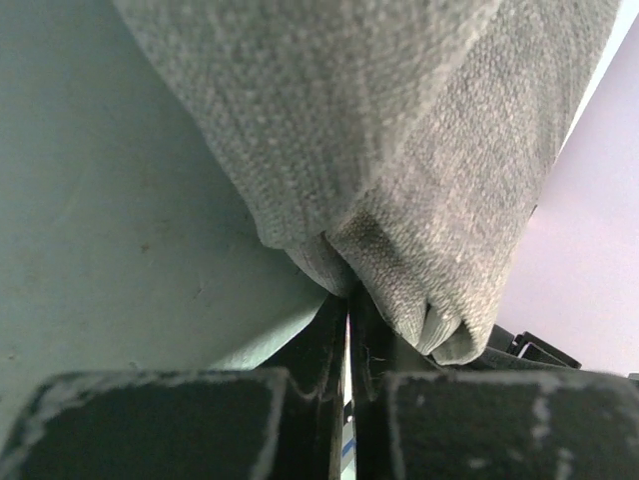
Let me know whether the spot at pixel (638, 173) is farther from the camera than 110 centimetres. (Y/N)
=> N
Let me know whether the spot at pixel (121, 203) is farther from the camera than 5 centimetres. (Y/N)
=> Y
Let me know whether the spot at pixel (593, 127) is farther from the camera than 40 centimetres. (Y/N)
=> Y
